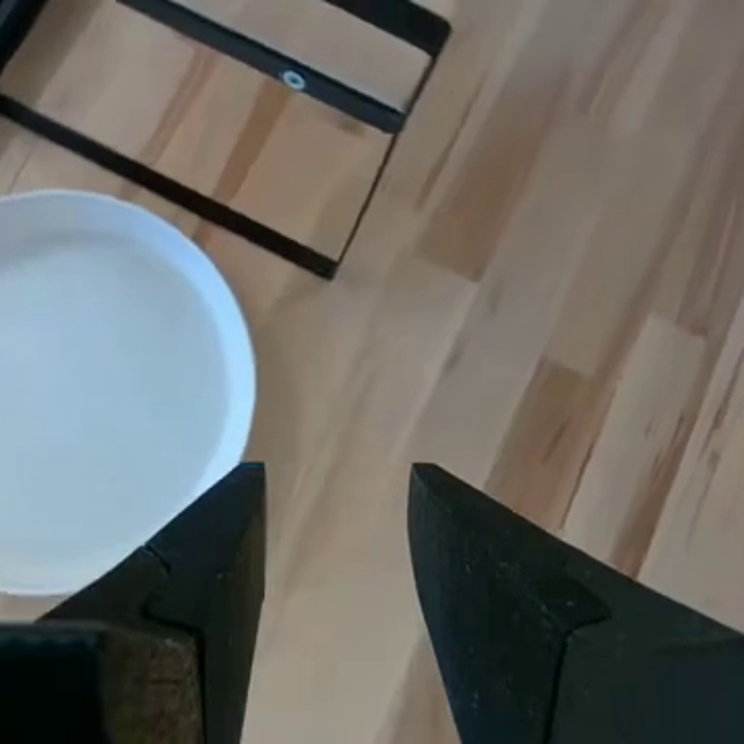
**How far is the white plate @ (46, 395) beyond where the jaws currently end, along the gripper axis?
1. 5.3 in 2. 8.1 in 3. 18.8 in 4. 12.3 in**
2

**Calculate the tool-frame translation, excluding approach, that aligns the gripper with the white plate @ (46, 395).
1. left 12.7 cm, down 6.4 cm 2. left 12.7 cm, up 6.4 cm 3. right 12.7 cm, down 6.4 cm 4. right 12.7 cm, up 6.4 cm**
1

